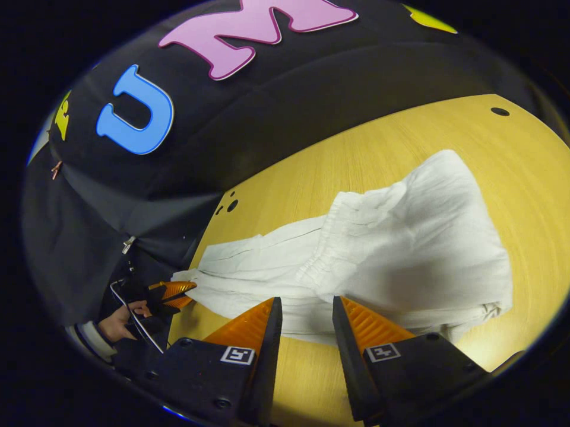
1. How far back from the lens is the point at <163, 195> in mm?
Around 588 millimetres
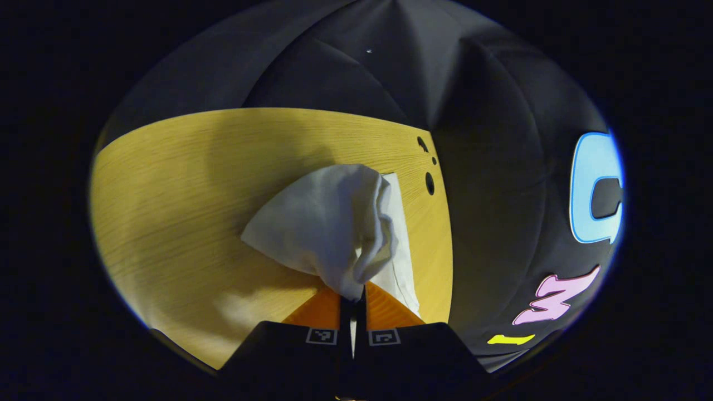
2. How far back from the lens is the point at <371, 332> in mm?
Around 57 millimetres
